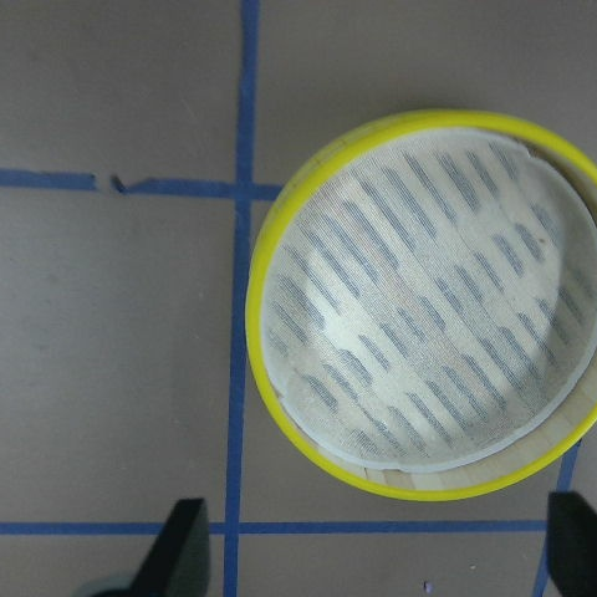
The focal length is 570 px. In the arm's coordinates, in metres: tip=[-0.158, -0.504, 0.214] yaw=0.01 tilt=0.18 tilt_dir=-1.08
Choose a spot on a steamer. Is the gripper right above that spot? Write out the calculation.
Steamer: at (258, 311)
Going straight down, the gripper lands at: (324, 317)
Gap right in the image ≈ -0.037 m
Gap up in the image ≈ 0.017 m
Image right, in the arm's axes = (cos(yaw), sin(yaw)) = (cos(0.01), sin(0.01)) = (1.000, 0.010)
Image up, in the arm's axes = (-sin(yaw), cos(yaw)) = (-0.010, 1.000)
Move = gap right · image right + gap up · image up = -0.037 · (1.000, 0.010) + 0.017 · (-0.010, 1.000) = (-0.037, 0.017) m
New position = tip + move = (-0.158, -0.504) + (-0.037, 0.017) = (-0.195, -0.487) m
Distance to move = √((-0.037)² + 0.017²) = 0.041 m
Lined up (within 0.02 m)? 0.041 ≥ 0.02, so no
